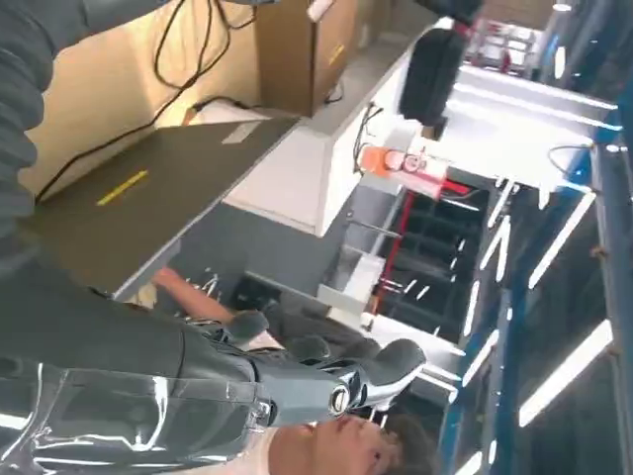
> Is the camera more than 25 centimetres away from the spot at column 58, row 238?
yes
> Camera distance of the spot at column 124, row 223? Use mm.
I'd say 397 millimetres.
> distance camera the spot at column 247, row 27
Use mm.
It's roughly 792 millimetres from the lens.
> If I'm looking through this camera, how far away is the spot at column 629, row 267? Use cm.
Looks like 270.7 centimetres.
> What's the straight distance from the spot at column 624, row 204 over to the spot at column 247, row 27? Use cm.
Estimated: 323.8 centimetres.
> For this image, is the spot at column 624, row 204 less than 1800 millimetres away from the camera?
no
